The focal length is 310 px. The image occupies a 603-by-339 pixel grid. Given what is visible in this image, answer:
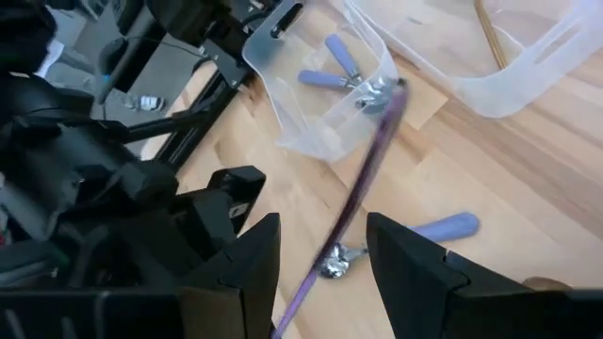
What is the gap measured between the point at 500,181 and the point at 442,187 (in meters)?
0.05

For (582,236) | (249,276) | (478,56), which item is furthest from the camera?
(478,56)

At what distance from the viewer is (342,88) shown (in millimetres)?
389

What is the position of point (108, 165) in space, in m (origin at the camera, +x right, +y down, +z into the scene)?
(-0.091, -0.003, 0.146)

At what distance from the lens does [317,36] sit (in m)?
0.45

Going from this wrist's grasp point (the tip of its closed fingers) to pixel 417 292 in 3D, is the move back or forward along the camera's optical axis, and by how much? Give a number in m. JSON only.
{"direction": "back", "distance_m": 0.037}

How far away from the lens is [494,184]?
0.829 feet

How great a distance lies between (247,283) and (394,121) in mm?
302

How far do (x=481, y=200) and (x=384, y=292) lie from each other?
209mm

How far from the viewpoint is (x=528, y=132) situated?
249 mm

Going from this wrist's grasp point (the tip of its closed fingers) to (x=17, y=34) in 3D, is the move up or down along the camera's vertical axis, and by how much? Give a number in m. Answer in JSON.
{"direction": "up", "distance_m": 0.095}

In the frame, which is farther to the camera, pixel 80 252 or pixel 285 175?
pixel 285 175

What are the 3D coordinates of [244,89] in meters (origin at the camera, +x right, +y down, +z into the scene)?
(-0.094, -0.141, 0.528)

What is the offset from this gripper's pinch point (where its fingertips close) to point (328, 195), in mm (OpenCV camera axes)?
(24, 10, 245)

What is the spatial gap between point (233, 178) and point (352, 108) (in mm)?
171

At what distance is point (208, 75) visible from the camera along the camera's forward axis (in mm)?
626

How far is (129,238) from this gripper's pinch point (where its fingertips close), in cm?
7.7

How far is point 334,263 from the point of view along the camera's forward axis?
0.32m

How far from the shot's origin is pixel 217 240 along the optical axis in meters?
0.14

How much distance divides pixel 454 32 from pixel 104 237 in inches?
13.94

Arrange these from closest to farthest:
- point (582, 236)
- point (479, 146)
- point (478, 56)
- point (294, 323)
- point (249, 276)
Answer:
point (249, 276) < point (582, 236) < point (479, 146) < point (478, 56) < point (294, 323)

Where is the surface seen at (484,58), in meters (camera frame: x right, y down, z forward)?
(0.177, -0.107, 0.287)

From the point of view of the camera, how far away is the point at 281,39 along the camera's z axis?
496 mm

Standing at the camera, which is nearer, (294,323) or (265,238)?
(265,238)

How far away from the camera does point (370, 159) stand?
333 mm

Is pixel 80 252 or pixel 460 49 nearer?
pixel 80 252

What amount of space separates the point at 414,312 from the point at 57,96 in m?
0.21
